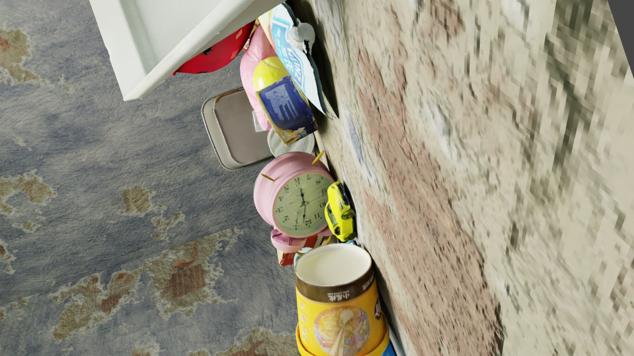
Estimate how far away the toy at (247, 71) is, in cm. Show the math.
Opposite edges: (262, 29), (256, 118)
Actual size ≈ 15.7 cm
Apparent size = √((262 - 256)² + (118 - 29)²) = 89 px
Focal length ≈ 450 px
Distance from the camera = focal length × actual size / apparent size = 450 × 15.7 / 89 = 79.4 cm
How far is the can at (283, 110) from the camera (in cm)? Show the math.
Opposite edges: (272, 83), (302, 138)
Actual size ≈ 8.0 cm
Apparent size = √((302 - 272)² + (138 - 83)²) = 63 px
Distance from the camera = focal length × actual size / apparent size = 450 × 8.0 / 63 = 57.1 cm
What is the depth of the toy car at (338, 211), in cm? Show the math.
Opposite edges: (331, 184), (350, 240)
Actual size ≈ 7.6 cm
Apparent size = √((350 - 331)² + (240 - 184)²) = 59 px
Distance from the camera = focal length × actual size / apparent size = 450 × 7.6 / 59 = 58.0 cm
